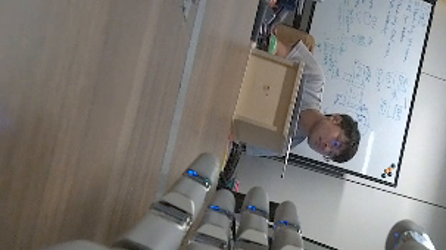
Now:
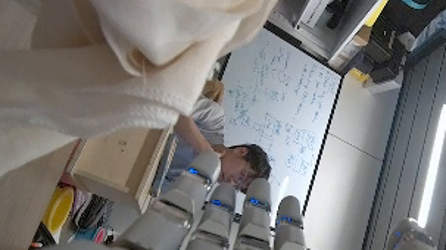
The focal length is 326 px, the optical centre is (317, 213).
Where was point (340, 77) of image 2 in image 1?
[431, 5]
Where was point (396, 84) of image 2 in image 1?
out of view
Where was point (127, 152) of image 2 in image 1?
[271, 95]
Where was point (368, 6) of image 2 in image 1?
out of view
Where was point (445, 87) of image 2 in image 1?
out of view
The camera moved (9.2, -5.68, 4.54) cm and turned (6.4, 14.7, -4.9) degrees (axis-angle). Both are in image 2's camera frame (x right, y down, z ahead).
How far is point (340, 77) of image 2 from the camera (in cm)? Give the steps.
Match in image 1: (431, 5)
Lens distortion: small, but non-square pixels can throw off triangulation
Depth ≈ 234.8 cm
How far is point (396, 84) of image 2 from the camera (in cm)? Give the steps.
Match in image 1: out of view, so can't triangulate
Depth ≈ 257.4 cm
